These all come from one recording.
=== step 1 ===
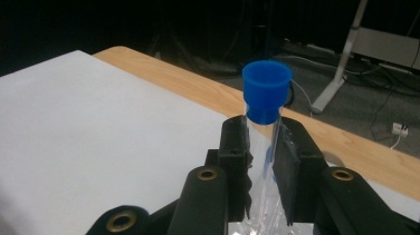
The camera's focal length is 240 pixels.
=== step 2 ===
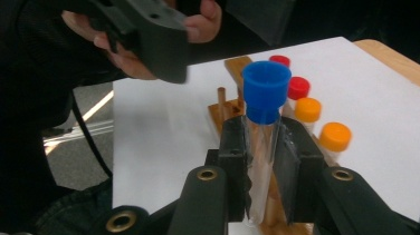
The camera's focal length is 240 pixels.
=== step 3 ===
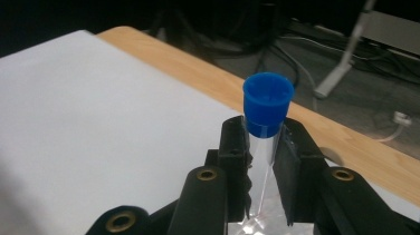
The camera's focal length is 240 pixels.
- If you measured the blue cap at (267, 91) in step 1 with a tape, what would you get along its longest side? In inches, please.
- 0.7 inches
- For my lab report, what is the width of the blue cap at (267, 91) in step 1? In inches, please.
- 0.5 inches
